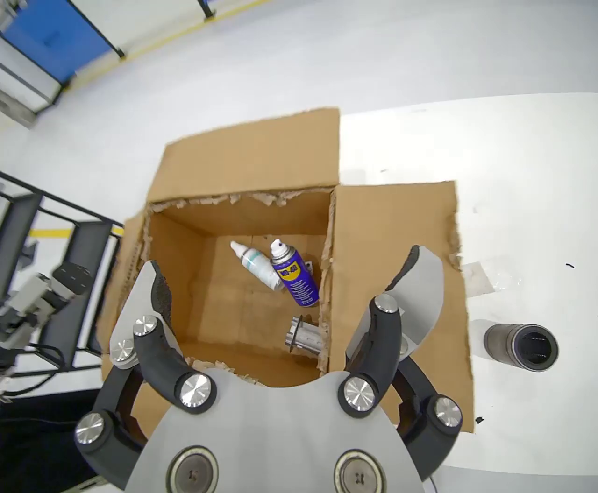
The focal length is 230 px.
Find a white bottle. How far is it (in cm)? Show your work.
Location: (255, 264)
Edge pixels: (250, 272), (265, 255)
Apparent size = √((265 − 250)² + (272 − 255)²) = 23 px
Physical size ≈ 4.0 cm
Distance = focal length × physical size ÷ apparent size = 230 × 4.0 ÷ 23 = 40.0 cm
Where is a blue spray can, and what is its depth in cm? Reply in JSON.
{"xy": [295, 278], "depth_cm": 32.4}
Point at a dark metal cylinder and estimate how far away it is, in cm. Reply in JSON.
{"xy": [522, 348], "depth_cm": 23.4}
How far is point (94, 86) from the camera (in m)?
2.664
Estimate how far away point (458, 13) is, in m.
1.325
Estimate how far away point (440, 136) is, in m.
0.406
